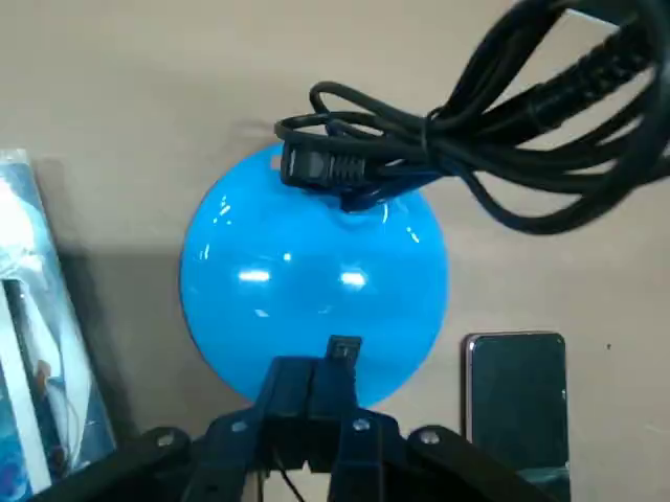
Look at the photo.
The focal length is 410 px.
smartphone position in the image = (x=519, y=402)
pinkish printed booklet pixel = not found
